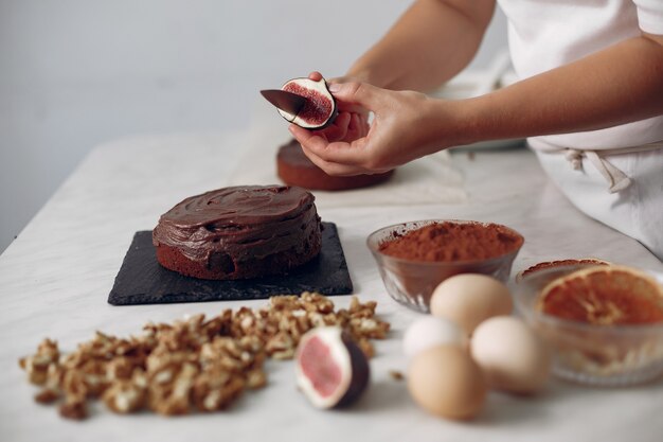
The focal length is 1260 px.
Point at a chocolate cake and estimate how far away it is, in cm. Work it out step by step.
Location: (239, 232)
Endpoints: (153, 241), (318, 224)
Span in pixels = sqrt((318 - 153)^2 + (241 - 224)^2) = 166 px
Physical span: about 13.4 cm
Distance = focal length * physical span / span in pixels = 1260 * 13.4 / 166 = 101.7 cm
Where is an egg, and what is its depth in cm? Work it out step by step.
Location: (470, 300)
Endpoints: (430, 301), (511, 298)
Span in pixels = sqrt((511 - 430)^2 + (301 - 298)^2) = 81 px
Physical span: about 5.6 cm
Distance = focal length * physical span / span in pixels = 1260 * 5.6 / 81 = 87.1 cm
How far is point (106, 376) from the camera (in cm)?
83.3
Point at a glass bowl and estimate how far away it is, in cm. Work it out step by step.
Location: (428, 272)
Endpoints: (378, 268), (515, 257)
Span in pixels = sqrt((515 - 378)^2 + (268 - 257)^2) = 137 px
Physical span: about 10.1 cm
Distance = focal length * physical span / span in pixels = 1260 * 10.1 / 137 = 92.9 cm
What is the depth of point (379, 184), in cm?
132.2
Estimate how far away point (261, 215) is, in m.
1.01
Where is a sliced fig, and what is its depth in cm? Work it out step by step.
Location: (330, 368)
Endpoints: (316, 329), (345, 405)
Span in pixels = sqrt((345 - 316)^2 + (405 - 329)^2) = 81 px
Physical span: about 5.3 cm
Distance = focal length * physical span / span in pixels = 1260 * 5.3 / 81 = 82.4 cm
